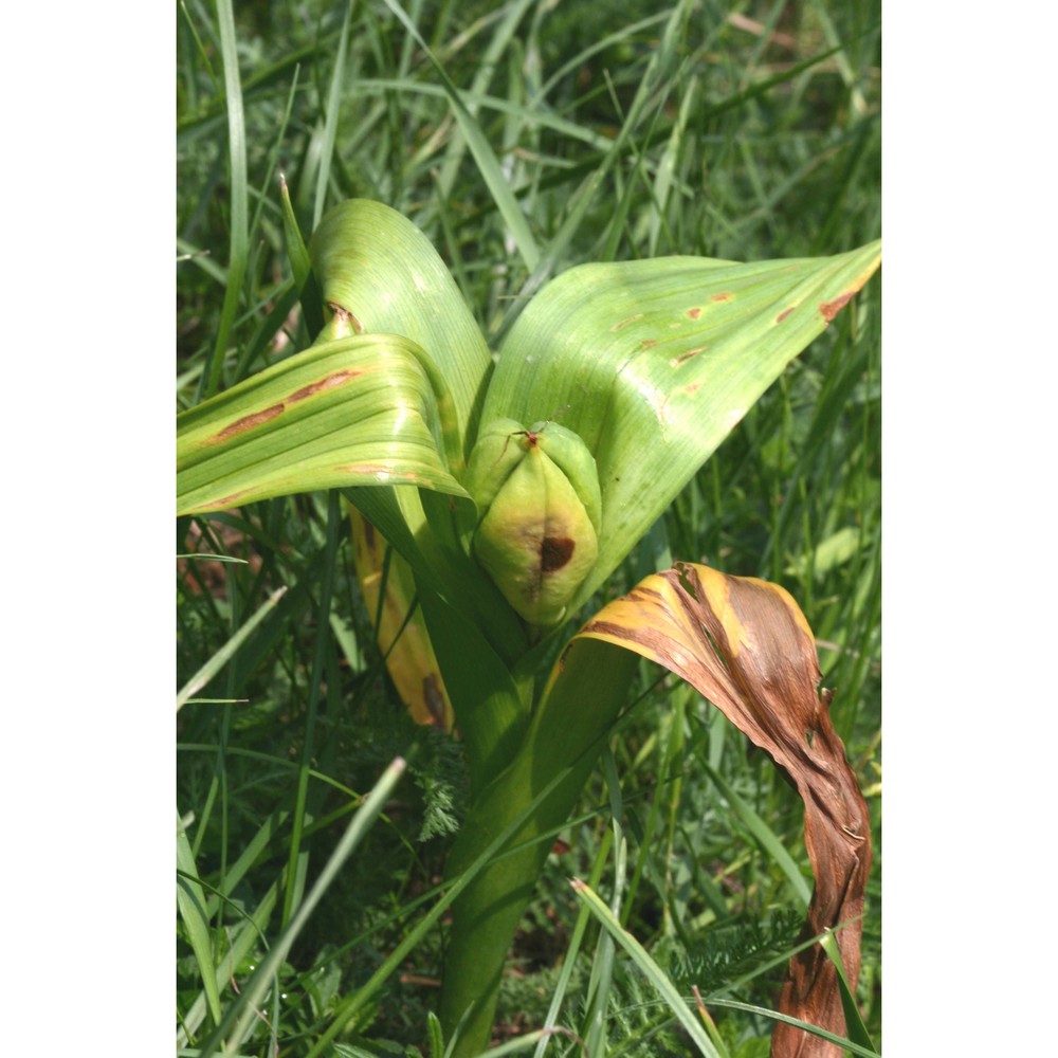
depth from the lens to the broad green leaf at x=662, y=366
373 mm
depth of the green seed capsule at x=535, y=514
341 mm
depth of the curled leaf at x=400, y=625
427 mm
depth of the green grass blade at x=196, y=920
352 mm
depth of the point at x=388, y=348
335 mm
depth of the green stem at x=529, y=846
372 mm
